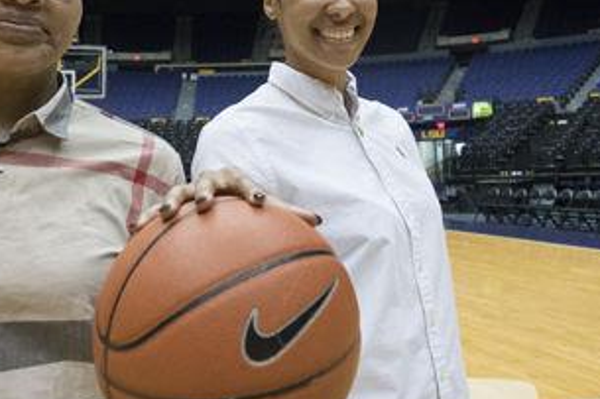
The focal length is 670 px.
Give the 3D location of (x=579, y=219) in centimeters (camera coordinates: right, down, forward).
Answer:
(464, 28, 1150)

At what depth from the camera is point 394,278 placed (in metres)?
1.21

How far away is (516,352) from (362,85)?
57.3 feet

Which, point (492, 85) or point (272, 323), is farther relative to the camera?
point (492, 85)

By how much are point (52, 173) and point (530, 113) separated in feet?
54.8

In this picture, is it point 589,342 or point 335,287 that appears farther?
point 589,342

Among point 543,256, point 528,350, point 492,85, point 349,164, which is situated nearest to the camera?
point 349,164

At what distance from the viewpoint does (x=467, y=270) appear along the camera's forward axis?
8189 millimetres

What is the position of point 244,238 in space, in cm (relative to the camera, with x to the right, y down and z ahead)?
(-8, 6, 104)

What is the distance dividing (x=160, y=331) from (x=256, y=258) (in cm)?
17

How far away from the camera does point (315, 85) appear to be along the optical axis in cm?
128

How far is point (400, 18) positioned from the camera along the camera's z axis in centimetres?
2317

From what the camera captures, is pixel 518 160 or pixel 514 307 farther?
pixel 518 160

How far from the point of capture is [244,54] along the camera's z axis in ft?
77.5

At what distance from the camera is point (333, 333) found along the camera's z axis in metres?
1.05

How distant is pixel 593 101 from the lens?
1592 centimetres

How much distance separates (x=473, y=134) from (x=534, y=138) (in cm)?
259

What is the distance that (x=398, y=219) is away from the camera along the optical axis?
4.05 ft

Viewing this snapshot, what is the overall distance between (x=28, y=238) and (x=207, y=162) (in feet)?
1.07

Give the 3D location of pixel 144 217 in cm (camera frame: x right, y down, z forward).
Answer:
(-24, 2, 104)

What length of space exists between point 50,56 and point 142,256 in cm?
38

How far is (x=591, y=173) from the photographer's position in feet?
41.5

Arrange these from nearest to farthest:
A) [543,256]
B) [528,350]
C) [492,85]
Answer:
1. [528,350]
2. [543,256]
3. [492,85]
